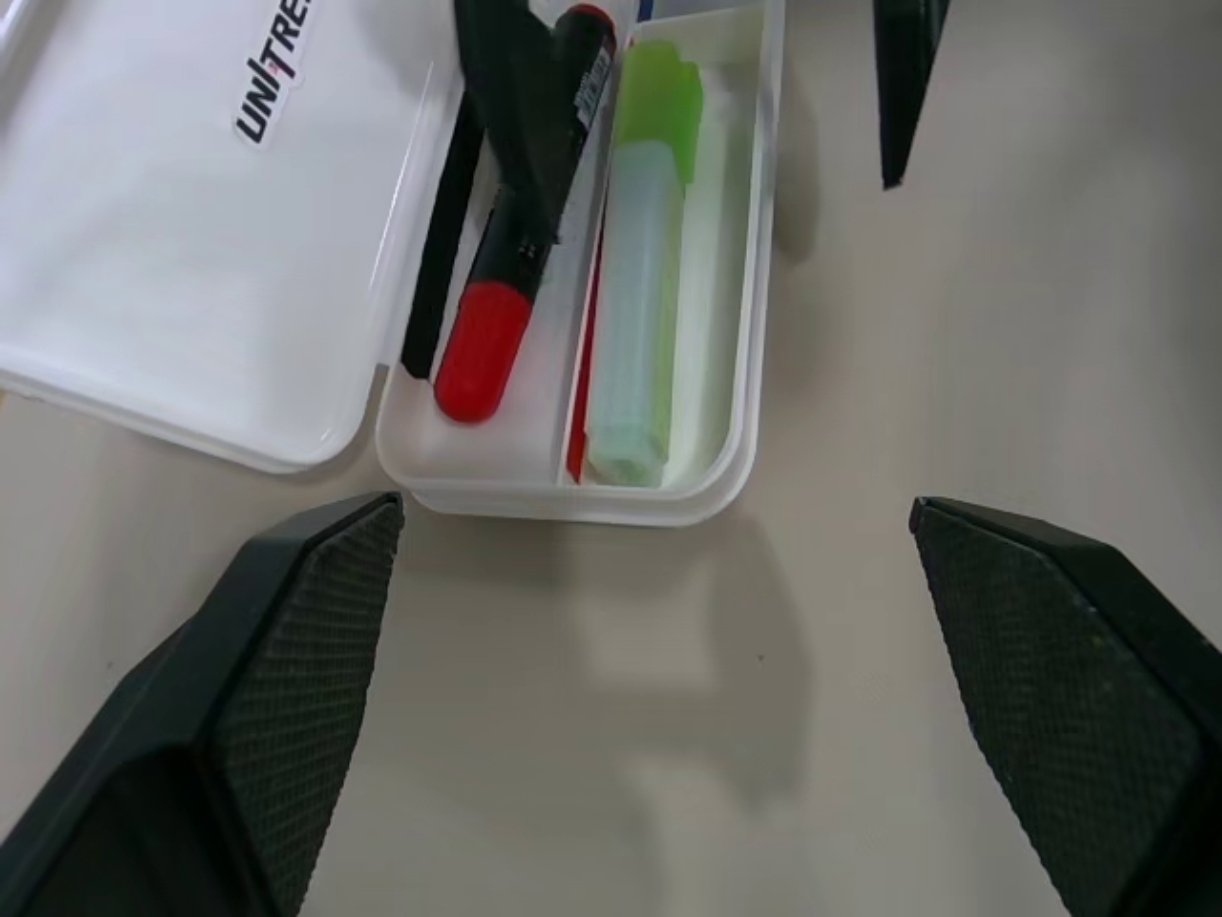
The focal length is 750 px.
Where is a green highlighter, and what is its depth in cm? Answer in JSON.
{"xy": [659, 109], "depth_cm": 17.1}
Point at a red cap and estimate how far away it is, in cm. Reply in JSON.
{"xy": [493, 314], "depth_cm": 16.3}
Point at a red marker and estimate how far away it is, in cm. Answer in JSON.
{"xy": [510, 258], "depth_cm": 16.6}
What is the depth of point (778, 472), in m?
0.156
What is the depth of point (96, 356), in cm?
12.7
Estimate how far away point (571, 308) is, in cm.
17.2
